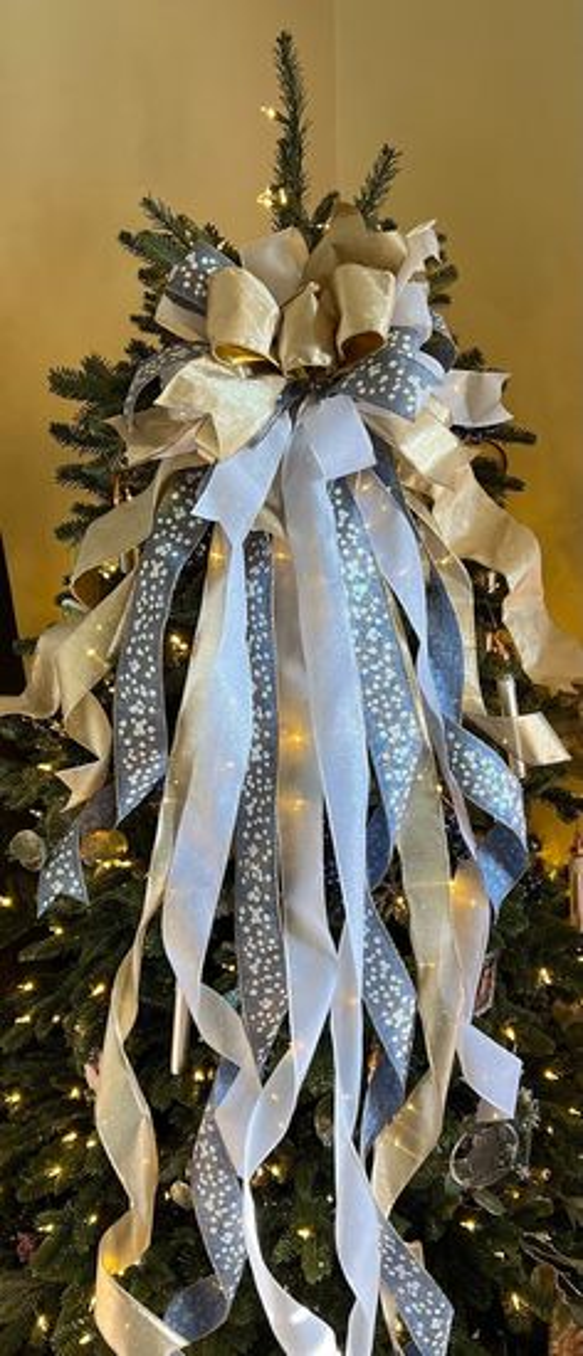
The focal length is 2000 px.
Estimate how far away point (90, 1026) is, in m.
2.636
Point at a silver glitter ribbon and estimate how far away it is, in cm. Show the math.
Location: (255, 971)
Edge pixels: (203, 1335), (270, 542)
Apparent size = √((270 - 203)² + (1335 - 542)²) = 796 px
True size ≈ 99.4 cm
Depth = focal length × true size / apparent size = 2000 × 99.4 / 796 = 249.7 cm
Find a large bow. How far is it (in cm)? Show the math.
Location: (282, 319)
Edge pixels: (159, 398), (431, 228)
Apparent size = √((431 - 159)² + (398 - 228)²) = 321 px
True size ≈ 38.7 cm
Depth = focal length × true size / apparent size = 2000 × 38.7 / 321 = 241.1 cm
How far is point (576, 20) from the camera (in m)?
3.183
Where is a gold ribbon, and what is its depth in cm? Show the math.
Location: (124, 1011)
Edge pixels: (117, 1352), (213, 537)
Apparent size = √((213 - 117)² + (1352 - 537)²) = 821 px
True size ≈ 102.4 cm
Depth = focal length × true size / apparent size = 2000 × 102.4 / 821 = 249.5 cm
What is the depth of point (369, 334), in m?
2.389
